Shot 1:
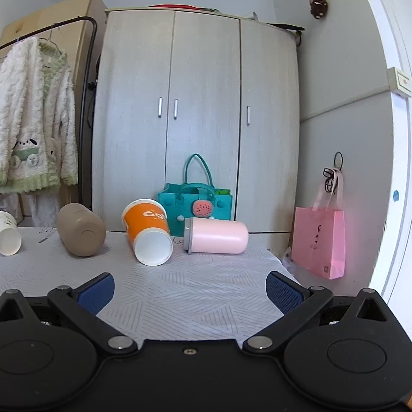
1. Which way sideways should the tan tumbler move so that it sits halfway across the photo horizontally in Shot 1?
Right.
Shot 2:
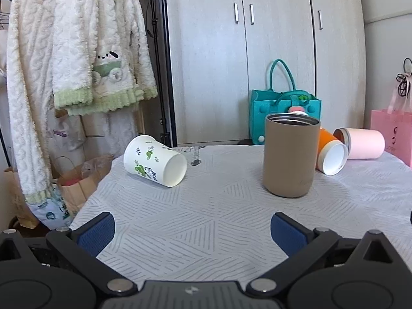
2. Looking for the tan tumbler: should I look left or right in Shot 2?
Right.
